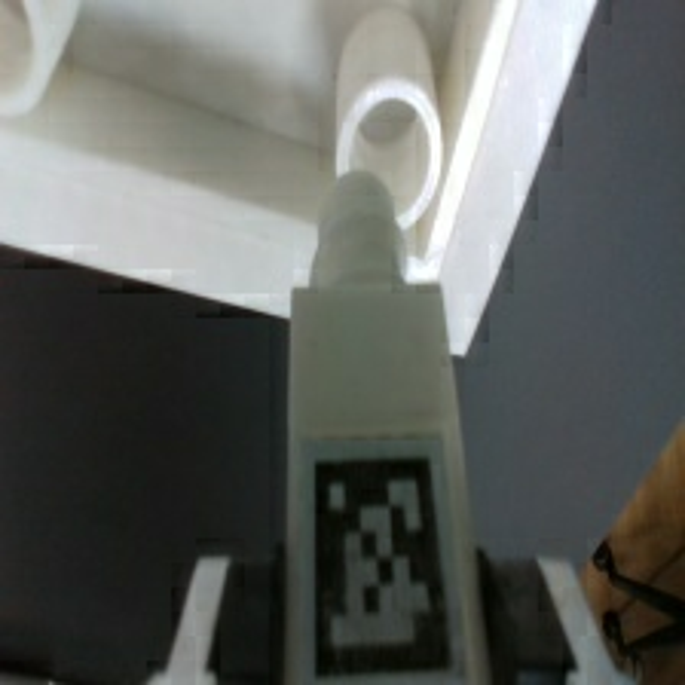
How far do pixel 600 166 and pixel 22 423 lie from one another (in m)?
0.269

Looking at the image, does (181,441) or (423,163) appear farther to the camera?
(181,441)

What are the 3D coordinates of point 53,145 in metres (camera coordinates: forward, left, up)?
(0.144, 0.087, 0.032)

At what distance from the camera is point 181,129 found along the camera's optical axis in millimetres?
160

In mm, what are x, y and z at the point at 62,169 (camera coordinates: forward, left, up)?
(147, 86, 29)

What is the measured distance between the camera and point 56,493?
262 millimetres

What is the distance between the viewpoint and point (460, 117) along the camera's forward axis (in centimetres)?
14.7

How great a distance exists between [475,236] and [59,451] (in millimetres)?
214

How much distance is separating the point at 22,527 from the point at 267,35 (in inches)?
8.96

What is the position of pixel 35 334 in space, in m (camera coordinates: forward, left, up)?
(0.213, 0.137, 0.001)

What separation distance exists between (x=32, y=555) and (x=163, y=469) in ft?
0.325

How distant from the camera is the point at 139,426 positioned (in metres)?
0.242

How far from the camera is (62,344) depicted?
0.217 m

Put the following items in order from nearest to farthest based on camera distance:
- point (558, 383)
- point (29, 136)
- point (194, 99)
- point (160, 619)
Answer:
point (29, 136) < point (194, 99) < point (558, 383) < point (160, 619)

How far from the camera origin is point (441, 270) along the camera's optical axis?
0.169 metres

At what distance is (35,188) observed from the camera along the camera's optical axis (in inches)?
5.90

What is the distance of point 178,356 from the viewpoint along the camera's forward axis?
0.223 meters

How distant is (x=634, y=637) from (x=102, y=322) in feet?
6.893

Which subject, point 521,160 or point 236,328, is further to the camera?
point 236,328

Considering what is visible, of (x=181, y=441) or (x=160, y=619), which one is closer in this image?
(x=181, y=441)

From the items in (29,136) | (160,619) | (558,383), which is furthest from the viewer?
(160,619)

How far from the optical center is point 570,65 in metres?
0.138

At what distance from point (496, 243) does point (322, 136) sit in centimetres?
6.4
